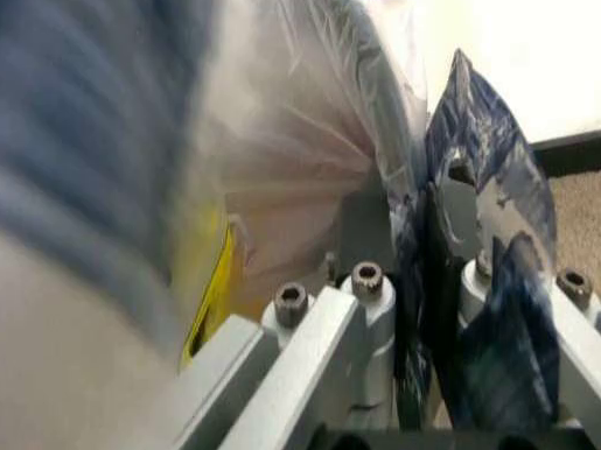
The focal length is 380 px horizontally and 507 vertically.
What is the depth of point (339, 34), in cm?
11.3
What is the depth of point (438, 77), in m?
0.457
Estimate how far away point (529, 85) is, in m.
0.474
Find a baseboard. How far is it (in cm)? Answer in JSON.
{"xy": [592, 150], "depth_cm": 53.3}
